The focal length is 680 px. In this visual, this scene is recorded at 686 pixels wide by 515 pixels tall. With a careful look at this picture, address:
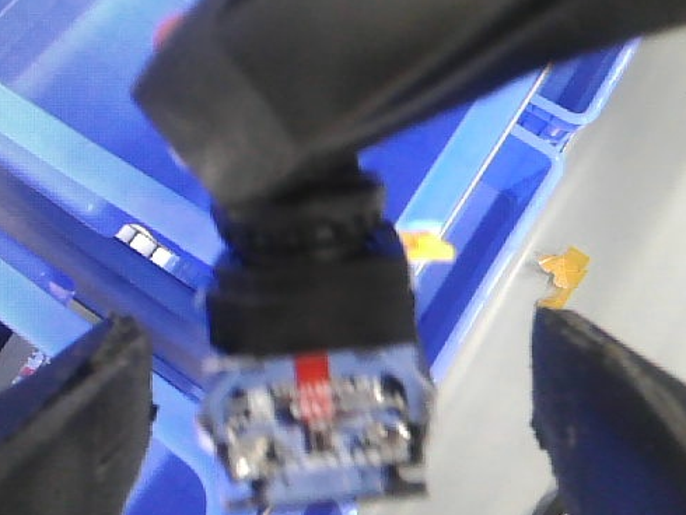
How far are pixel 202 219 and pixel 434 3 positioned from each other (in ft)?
0.556

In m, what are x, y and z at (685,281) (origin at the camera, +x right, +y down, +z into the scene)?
(0.580, 0.040, 1.188)

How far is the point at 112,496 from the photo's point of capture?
0.106 metres

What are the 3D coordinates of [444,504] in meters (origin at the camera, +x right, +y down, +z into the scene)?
(0.150, 0.363, 1.059)

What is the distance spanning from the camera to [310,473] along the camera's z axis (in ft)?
0.395

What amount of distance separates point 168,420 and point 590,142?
1.202 m

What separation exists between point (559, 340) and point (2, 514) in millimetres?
76

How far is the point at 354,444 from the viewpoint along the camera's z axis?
123 mm

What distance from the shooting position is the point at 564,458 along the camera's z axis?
0.107m

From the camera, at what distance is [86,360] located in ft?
0.326

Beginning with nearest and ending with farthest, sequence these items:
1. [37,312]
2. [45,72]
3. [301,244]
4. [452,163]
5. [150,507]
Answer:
[301,244]
[37,312]
[452,163]
[150,507]
[45,72]

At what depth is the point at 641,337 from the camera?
1.165m

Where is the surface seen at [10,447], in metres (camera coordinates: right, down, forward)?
(-0.036, 0.021, 0.077)

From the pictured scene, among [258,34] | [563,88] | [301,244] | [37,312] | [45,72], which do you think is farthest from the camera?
[563,88]

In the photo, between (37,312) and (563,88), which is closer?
(37,312)

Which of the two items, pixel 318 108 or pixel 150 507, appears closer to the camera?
pixel 318 108

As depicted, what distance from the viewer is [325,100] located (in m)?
0.083

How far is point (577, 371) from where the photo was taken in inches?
3.95

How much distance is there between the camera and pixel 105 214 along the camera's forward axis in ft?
0.843

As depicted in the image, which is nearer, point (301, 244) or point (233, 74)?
point (233, 74)

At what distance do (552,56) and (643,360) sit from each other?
1.68 inches

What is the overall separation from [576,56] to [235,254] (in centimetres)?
6.3

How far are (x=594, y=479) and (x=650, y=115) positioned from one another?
133.4 centimetres
